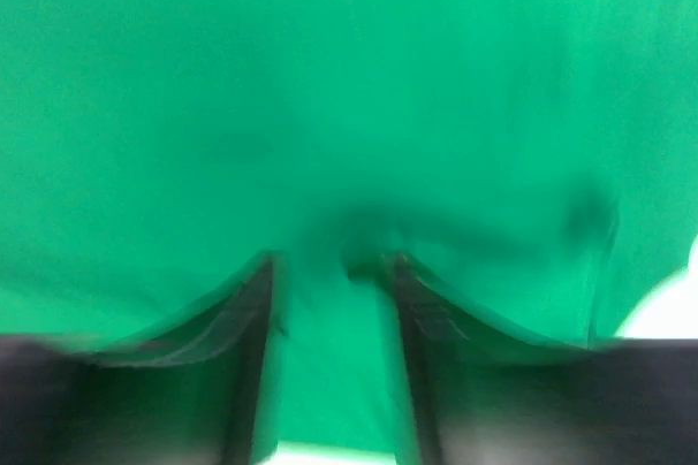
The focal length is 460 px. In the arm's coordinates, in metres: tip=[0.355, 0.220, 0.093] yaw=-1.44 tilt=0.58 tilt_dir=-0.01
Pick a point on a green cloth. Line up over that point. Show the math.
Green cloth: pixel (458, 91)
Going straight down, the gripper lands at: (320, 185)
Error right in the image ≈ 0.066 m
Error up in the image ≈ 0.045 m
Image right, in the arm's axes = (cos(yaw), sin(yaw)) = (cos(-1.44), sin(-1.44)) = (0.130, -0.991)
Image up, in the arm's axes = (-sin(yaw), cos(yaw)) = (0.991, 0.130)
Move = error right · image right + error up · image up = 0.066 · (0.130, -0.991) + 0.045 · (0.991, 0.130) = (0.053, -0.060) m
Goal = tip + move = (0.355, 0.220) + (0.053, -0.060) = (0.408, 0.160) m
Distance to move = √(0.053² + (-0.060)²) = 0.080 m
Already lined up (within 0.02 m)? 0.080 ≥ 0.02, so no
